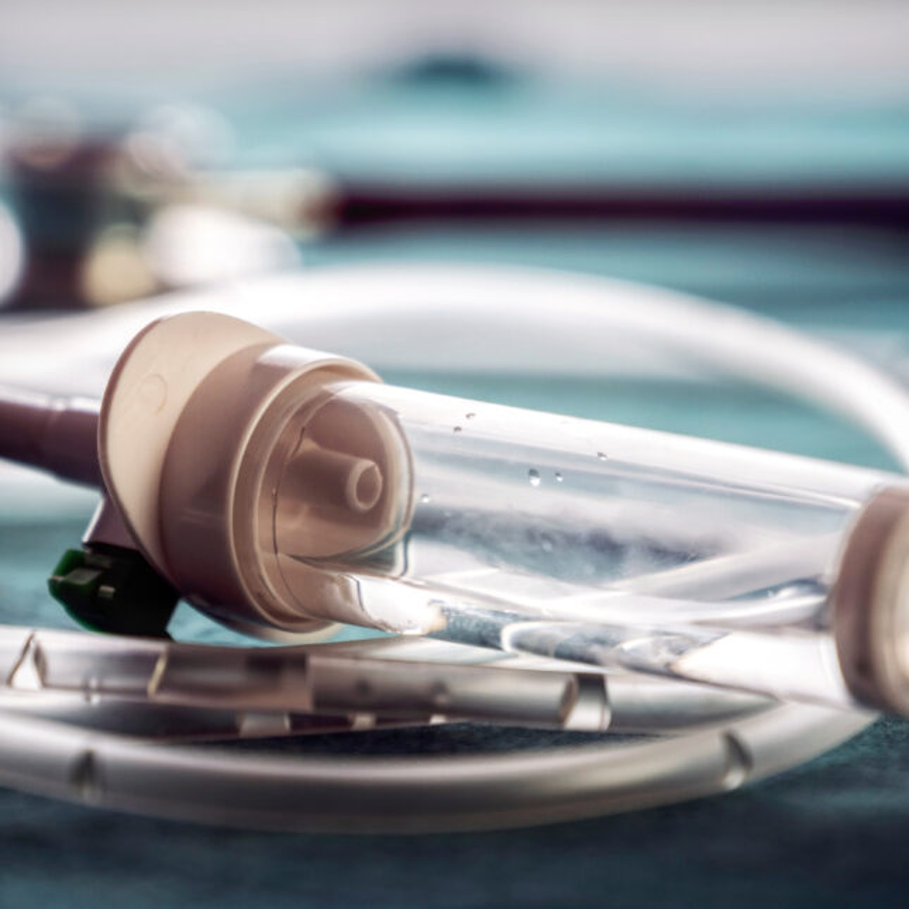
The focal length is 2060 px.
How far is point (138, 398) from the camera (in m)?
0.145
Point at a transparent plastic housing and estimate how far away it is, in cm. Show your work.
Position in the image: (560, 534)
Edge pixels: (267, 489), (830, 585)
Apparent size = sqrt((830 - 267)^2 + (585 - 489)^2) = 571 px
Actual size ≈ 4.1 cm
Distance = focal length * actual size / apparent size = 2060 * 4.1 / 571 = 14.8 cm
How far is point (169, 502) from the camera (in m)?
0.145
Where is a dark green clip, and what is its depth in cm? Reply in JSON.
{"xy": [113, 591], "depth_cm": 15.0}
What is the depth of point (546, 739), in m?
0.140
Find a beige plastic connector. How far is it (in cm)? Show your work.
Position in the image: (243, 465)
Edge pixels: (152, 324), (333, 612)
Apparent size = sqrt((333 - 152)^2 + (612 - 324)^2) = 340 px
Actual size ≈ 2.4 cm
Distance = focal length * actual size / apparent size = 2060 * 2.4 / 340 = 14.5 cm
